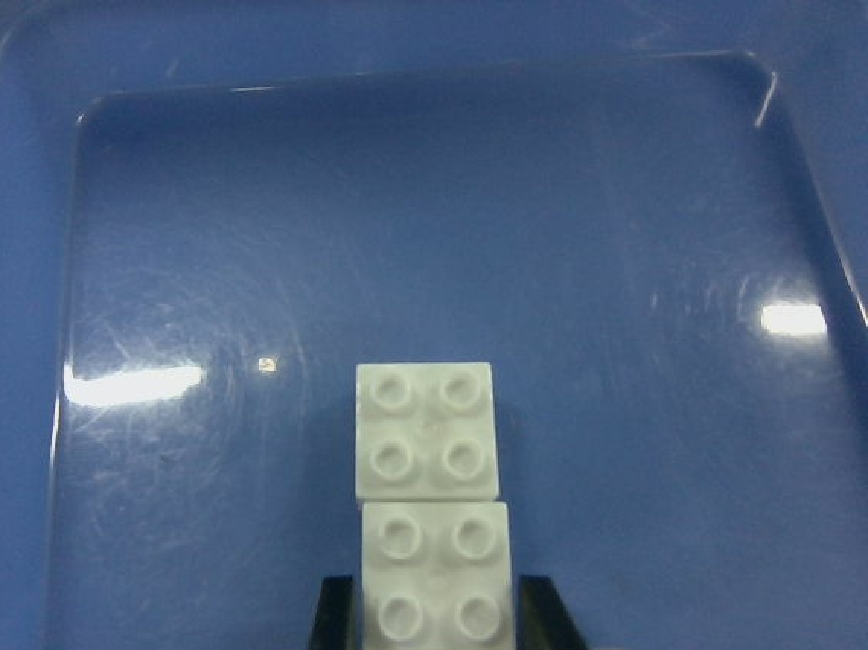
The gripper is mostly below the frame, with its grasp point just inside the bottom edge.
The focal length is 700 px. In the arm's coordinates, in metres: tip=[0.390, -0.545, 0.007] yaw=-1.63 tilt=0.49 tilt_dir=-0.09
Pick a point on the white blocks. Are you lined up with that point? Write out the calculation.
White blocks: at (427, 458)
Where the gripper would land: (437, 624)
Error right in the image ~ -0.002 m
Error up in the image ~ 0.035 m
Image right, in the arm's axes = (cos(yaw), sin(yaw)) = (cos(-1.63), sin(-1.63)) = (-0.059, -0.998)
Image up, in the arm's axes = (-sin(yaw), cos(yaw)) = (0.998, -0.059)
Move = error right * image right + error up * image up = -0.002 * (-0.059, -0.998) + 0.035 * (0.998, -0.059) = (0.035, 0.000) m
Goal = tip + move = (0.390, -0.545) + (0.035, 0.000) = (0.425, -0.545) m
Distance to move = sqrt(0.035**2 + 0.000**2) = 0.035 m
Lined up (within 0.02 m)? 0.035 >= 0.02, so no
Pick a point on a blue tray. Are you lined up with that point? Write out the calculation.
Blue tray: at (200, 611)
Where the gripper would land: (437, 624)
Error right in the image ~ -0.056 m
Error up in the image ~ 0.004 m
Image right, in the arm's axes = (cos(yaw), sin(yaw)) = (cos(-1.63), sin(-1.63)) = (-0.059, -0.998)
Image up, in the arm's axes = (-sin(yaw), cos(yaw)) = (0.998, -0.059)
Move = error right * image right + error up * image up = -0.056 * (-0.059, -0.998) + 0.004 * (0.998, -0.059) = (0.007, 0.056) m
Goal = tip + move = (0.390, -0.545) + (0.007, 0.056) = (0.397, -0.489) m
Distance to move = sqrt(0.007**2 + 0.056**2) = 0.056 m
Lined up (within 0.02 m)? 0.056 >= 0.02, so no
